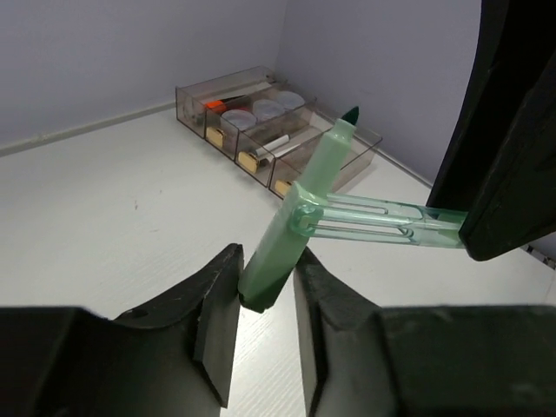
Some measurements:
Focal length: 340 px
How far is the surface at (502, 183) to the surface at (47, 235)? 469mm.
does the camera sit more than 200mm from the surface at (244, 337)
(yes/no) Yes.
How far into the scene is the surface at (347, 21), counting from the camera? 684mm.
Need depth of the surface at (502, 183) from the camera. 108mm.
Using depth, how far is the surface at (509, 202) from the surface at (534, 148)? 18mm.
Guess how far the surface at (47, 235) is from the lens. 411mm.
